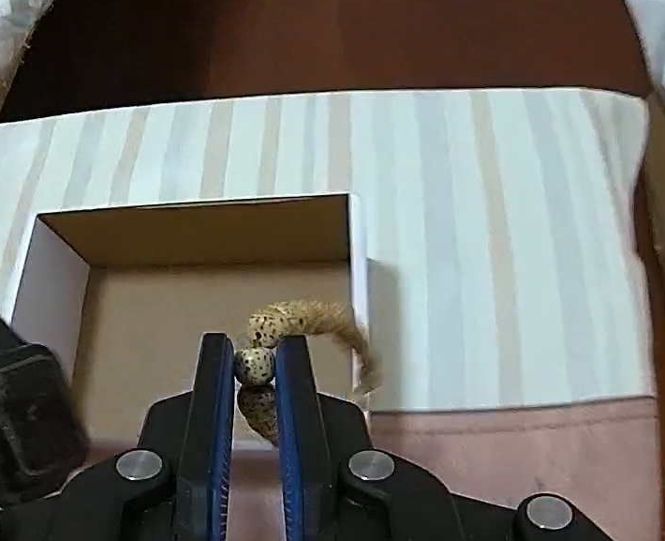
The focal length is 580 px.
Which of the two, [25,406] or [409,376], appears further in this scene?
[409,376]

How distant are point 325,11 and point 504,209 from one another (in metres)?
0.866

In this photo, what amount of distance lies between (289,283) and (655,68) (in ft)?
2.261

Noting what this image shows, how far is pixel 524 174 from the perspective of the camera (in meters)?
0.355

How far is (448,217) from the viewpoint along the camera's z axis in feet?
1.146

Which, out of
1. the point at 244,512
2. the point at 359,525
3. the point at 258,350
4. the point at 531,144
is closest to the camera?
the point at 359,525

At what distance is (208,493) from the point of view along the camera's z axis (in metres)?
0.075

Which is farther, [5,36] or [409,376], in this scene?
[5,36]

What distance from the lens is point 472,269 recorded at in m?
0.334

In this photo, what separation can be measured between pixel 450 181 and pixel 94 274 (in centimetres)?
23.7

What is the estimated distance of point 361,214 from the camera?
27.3 cm

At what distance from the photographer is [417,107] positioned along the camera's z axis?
38.4cm

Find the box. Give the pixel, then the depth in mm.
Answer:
[44,267], 300 mm

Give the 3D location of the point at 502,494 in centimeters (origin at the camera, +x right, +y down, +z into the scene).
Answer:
(9.2, 11.9, 28.1)

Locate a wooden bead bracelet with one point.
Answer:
[332,323]

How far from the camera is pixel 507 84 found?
95.1cm

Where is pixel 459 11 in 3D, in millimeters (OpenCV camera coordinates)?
(262, -496, 1035)

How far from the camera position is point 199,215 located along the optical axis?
29.5 centimetres

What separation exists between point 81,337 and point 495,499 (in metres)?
0.261
